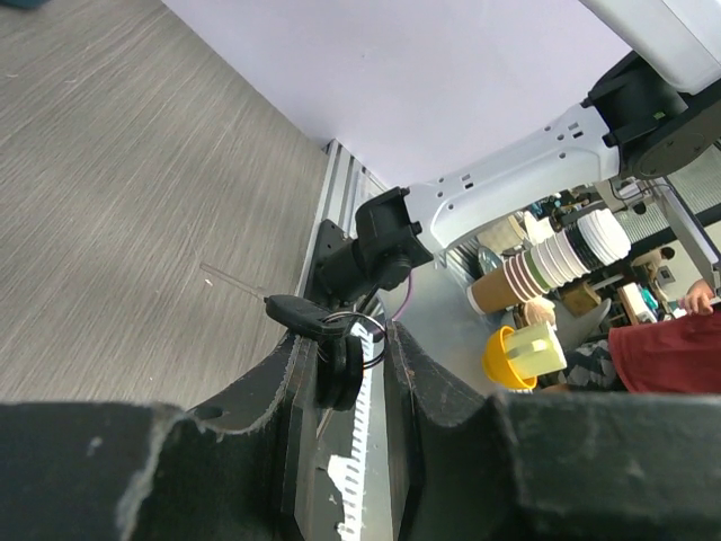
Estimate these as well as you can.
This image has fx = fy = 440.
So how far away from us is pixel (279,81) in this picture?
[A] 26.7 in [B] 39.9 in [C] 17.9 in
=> A
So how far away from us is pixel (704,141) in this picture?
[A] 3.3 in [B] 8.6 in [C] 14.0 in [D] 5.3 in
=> C
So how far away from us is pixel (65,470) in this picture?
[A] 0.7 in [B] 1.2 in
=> B
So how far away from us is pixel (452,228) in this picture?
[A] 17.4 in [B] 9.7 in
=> A
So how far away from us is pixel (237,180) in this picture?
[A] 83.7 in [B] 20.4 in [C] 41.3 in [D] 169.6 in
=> B
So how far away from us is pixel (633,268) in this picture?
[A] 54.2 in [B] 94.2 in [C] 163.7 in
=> C
